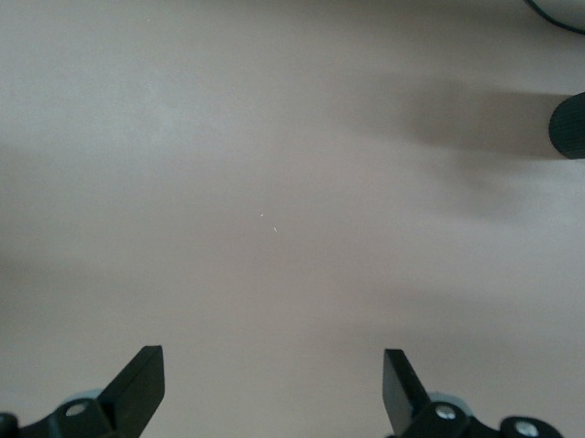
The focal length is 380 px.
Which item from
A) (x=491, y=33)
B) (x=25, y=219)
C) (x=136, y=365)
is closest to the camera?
(x=136, y=365)

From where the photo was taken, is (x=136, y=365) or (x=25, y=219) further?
(x=25, y=219)

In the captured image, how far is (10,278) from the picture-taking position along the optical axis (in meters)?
0.59

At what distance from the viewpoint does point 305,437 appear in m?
0.60

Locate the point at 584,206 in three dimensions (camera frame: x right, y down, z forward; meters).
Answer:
(0.448, -0.019, 0.558)

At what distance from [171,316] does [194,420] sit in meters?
0.18

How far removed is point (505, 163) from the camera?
55.5 centimetres

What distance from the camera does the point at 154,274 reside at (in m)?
0.58

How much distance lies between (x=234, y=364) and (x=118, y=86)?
46.1 centimetres

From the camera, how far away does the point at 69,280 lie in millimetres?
590

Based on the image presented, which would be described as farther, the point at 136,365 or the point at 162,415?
the point at 162,415

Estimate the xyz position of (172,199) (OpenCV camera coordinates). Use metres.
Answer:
(-0.181, -0.029, 0.574)

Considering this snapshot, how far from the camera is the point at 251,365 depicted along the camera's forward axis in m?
0.59

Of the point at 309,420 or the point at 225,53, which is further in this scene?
the point at 309,420

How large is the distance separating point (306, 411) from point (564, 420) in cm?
41.8

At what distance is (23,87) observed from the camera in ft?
1.85

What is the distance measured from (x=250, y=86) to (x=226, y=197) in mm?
169

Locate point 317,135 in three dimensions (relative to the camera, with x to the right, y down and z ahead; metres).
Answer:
(0.037, -0.124, 0.559)

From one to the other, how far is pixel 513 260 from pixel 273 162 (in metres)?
0.40

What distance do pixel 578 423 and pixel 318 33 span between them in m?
0.74

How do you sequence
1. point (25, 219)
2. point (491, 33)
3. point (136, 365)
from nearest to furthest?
point (136, 365) → point (491, 33) → point (25, 219)

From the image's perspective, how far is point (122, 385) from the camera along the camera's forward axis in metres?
0.12

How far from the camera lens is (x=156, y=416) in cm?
60.8
